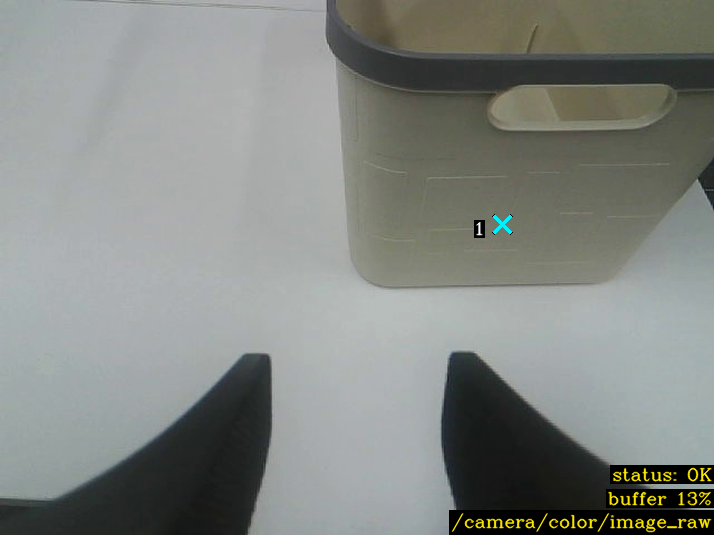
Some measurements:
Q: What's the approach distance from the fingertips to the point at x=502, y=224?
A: Around 0.209 m
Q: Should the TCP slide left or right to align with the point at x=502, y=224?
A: Right
